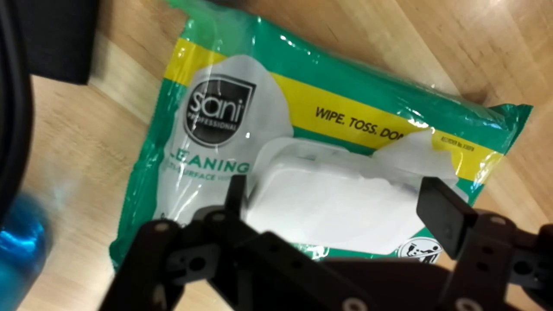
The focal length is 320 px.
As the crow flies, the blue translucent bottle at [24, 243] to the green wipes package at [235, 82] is 171 millimeters.
